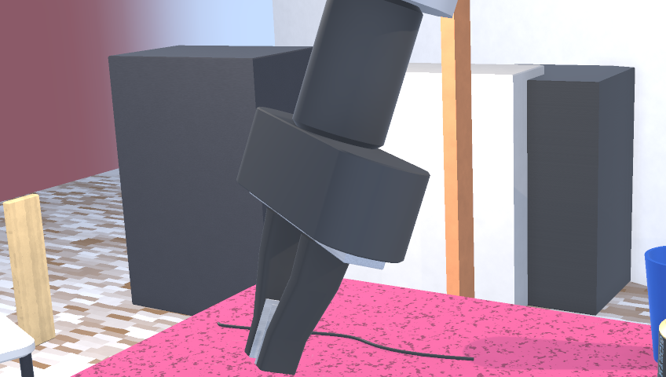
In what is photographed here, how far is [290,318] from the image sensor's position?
0.526 meters

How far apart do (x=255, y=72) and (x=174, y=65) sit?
343 millimetres

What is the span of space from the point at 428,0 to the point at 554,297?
127.32 inches

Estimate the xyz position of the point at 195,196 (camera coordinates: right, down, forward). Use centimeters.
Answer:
(-49.1, 3.0, 358.3)

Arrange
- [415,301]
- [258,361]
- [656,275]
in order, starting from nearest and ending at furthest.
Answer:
[258,361]
[656,275]
[415,301]

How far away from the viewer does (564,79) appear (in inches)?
135.56

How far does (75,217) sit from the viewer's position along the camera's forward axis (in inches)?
208.18

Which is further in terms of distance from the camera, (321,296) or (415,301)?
(415,301)

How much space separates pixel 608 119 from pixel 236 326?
2.709 metres

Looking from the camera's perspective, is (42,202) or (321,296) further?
(42,202)

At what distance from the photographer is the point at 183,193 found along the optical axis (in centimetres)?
361.2

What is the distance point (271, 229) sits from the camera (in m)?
0.555

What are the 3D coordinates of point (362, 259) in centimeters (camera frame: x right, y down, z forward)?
(1.4, 3.4, 48.2)

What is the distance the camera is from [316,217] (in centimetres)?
48.2

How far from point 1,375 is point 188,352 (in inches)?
100.74

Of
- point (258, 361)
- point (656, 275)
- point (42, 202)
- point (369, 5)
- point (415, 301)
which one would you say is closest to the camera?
point (369, 5)

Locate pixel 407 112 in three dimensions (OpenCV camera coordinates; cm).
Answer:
(26.9, -27.4, 361.6)

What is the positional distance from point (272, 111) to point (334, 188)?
115mm

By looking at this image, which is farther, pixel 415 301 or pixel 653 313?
pixel 415 301

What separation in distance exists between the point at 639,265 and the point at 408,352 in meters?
3.123

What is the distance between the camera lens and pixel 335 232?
1.547 ft

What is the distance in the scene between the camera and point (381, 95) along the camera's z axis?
0.513 meters

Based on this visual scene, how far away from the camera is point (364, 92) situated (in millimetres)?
508
